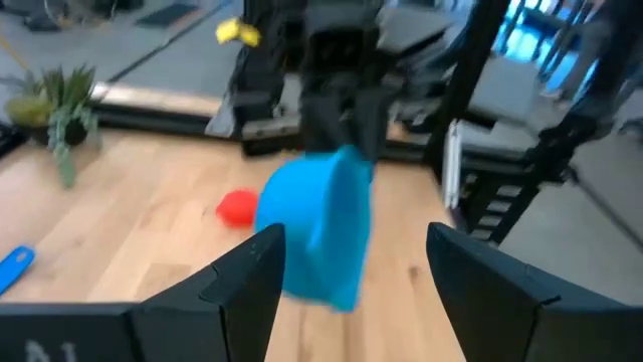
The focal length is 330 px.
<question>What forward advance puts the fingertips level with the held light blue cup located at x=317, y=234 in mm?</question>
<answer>12mm</answer>
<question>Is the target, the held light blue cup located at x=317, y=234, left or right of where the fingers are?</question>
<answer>left</answer>
